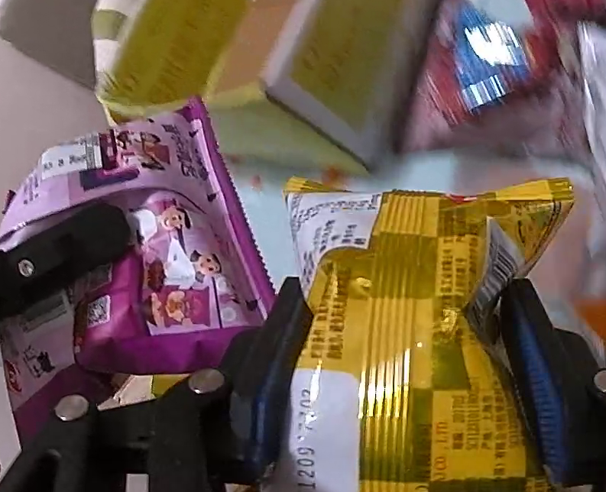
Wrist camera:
I'm trying to figure out if the gold snack packet at (x=403, y=363) or the surface at (x=523, y=262) is closer to the camera. Which? -> the gold snack packet at (x=403, y=363)
Depth of the surface at (x=561, y=338) from the viewer, in centimetres? -> about 8.4 cm
How far is the surface at (x=426, y=328) from me, looking through this camera, in centimetres? -> about 9.2 cm
what is distance of the surface at (x=575, y=468) to the camera
Measure in centimetres. -> about 6.1 cm
What's the distance to the surface at (x=177, y=445) from the camera position, in centimetres? -> about 7.4 cm
